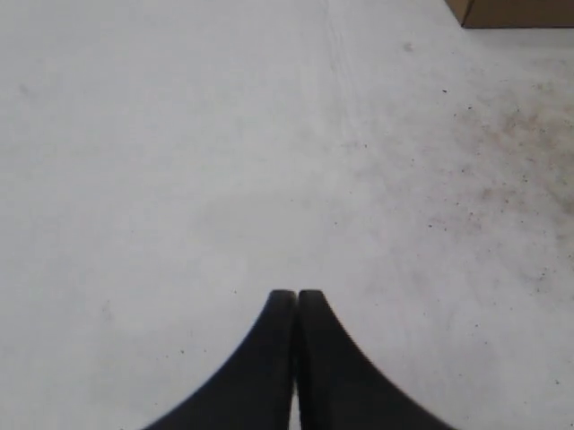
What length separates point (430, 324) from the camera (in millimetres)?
202

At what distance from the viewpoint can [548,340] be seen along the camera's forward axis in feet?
0.660

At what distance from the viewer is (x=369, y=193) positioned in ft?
0.812

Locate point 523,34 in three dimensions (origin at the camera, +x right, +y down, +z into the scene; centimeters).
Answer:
(18.8, -12.9, 35.8)

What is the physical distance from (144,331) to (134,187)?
0.083 meters

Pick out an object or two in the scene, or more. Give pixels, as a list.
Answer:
- box (511,10)

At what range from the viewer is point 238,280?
210mm

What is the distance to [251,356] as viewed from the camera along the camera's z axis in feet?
0.266

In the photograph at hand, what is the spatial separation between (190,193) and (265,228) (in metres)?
0.047

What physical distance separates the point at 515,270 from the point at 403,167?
8.1 cm

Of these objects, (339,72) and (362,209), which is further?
(339,72)

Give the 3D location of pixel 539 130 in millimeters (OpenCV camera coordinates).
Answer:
(162, -42, 288)

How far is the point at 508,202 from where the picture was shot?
0.249 metres

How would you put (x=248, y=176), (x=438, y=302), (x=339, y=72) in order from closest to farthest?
1. (x=438, y=302)
2. (x=248, y=176)
3. (x=339, y=72)

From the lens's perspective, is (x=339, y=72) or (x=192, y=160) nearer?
(x=192, y=160)

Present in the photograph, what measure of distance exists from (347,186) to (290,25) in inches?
6.51

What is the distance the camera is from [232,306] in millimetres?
202

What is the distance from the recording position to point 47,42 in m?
0.318
